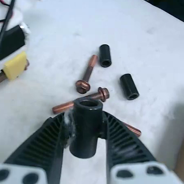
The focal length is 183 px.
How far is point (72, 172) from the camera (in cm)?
19.3
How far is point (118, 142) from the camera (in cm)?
9.8
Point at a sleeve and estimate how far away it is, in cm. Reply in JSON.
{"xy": [87, 111], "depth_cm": 11.6}
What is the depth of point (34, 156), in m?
0.088
